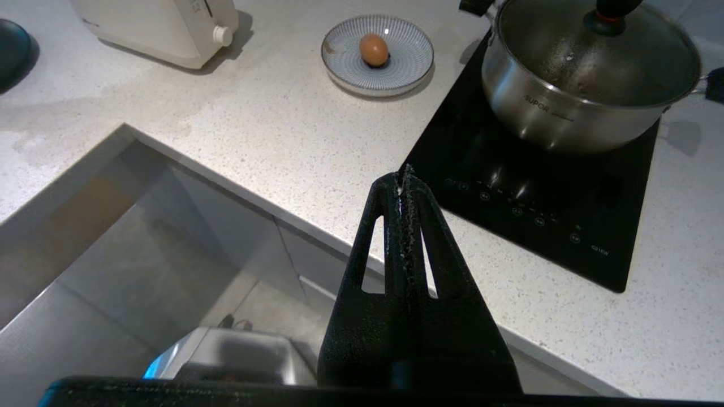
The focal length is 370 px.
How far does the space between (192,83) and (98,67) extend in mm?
165

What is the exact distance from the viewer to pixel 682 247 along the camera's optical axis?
454 mm

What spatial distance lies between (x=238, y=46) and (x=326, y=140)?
0.852 ft

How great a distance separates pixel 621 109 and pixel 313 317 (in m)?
1.05

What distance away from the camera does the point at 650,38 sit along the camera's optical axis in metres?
0.45

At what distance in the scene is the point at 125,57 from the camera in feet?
1.99

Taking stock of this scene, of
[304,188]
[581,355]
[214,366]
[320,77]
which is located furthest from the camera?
[214,366]

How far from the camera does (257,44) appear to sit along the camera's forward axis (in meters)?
0.63

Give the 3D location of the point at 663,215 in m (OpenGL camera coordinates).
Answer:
(0.397, -0.012, -0.478)

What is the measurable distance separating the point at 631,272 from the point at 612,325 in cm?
7.8

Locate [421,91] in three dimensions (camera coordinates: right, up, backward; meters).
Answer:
(0.092, 0.182, -0.582)

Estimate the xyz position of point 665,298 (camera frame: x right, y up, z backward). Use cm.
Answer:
(35.1, -10.8, -42.1)

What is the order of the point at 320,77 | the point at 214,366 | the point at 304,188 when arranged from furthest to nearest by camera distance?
1. the point at 214,366
2. the point at 320,77
3. the point at 304,188

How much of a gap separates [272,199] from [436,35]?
42.8cm

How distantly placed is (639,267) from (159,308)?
131.1 centimetres

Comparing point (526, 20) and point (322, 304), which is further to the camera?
point (322, 304)

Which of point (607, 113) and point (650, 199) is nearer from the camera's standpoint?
point (607, 113)

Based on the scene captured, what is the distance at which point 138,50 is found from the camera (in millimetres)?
586

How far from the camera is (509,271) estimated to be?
437 mm

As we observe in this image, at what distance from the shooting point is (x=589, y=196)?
19.17 inches

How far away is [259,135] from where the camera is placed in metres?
0.53

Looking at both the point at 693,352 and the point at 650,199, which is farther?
the point at 650,199

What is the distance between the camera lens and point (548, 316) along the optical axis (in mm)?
409
